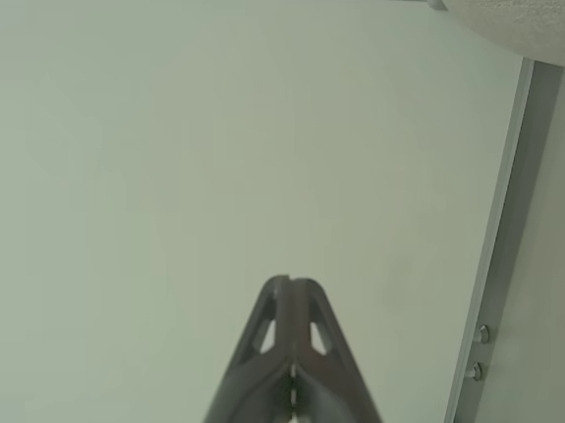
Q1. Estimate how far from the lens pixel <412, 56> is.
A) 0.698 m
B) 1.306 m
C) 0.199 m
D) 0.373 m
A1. A

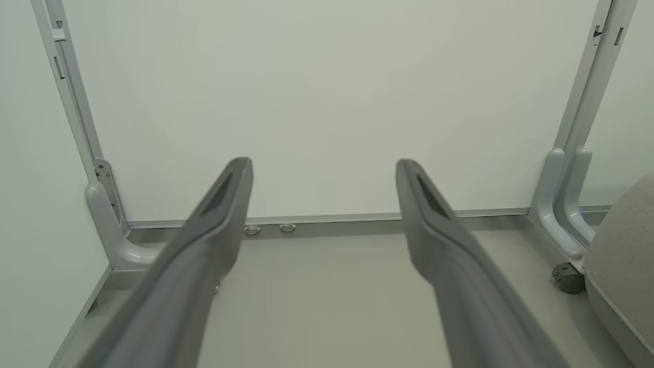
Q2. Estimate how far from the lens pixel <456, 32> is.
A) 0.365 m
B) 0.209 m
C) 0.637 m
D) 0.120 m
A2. C

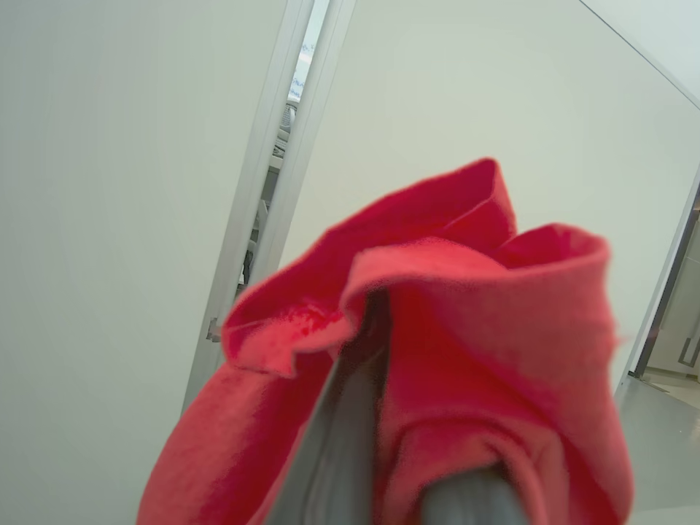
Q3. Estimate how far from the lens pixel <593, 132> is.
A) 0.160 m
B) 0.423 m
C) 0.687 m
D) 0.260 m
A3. C

